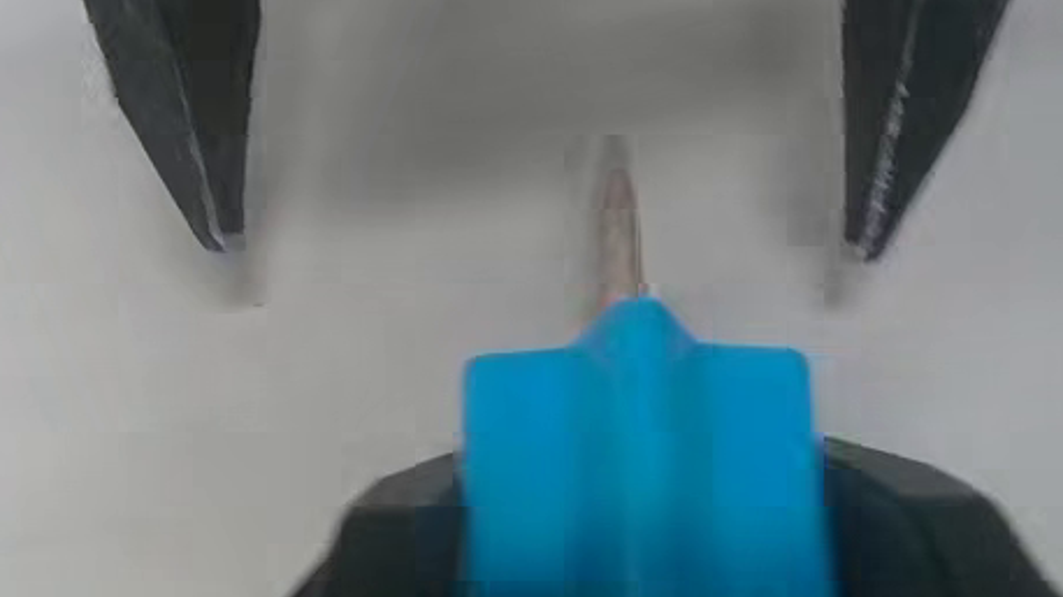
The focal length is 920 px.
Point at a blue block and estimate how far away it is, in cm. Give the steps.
Position in the image: (644, 463)
Edge pixels: (465, 494), (820, 485)
Apparent span = √((820 - 465)² + (494 - 485)²) = 355 px
True span ≈ 3.1 cm
Depth = focal length · true span / apparent span = 920 · 3.1 / 355 = 8.0 cm
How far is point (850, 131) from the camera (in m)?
0.105
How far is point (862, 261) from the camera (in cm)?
11.2
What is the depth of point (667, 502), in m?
0.077
